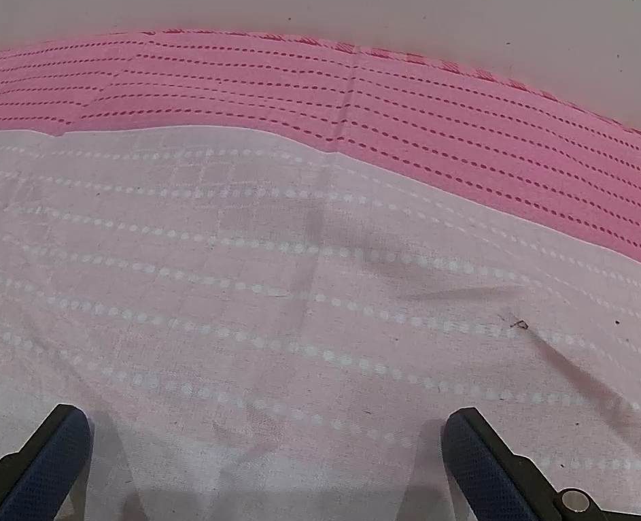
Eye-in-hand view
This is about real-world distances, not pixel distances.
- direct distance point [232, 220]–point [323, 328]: 0.056 m
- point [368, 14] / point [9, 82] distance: 0.278 m
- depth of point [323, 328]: 0.128 m
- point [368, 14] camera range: 0.264 m
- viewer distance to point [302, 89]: 0.229 m
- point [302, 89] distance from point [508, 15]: 0.170 m
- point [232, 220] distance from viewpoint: 0.154 m
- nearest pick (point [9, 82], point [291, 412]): point [291, 412]
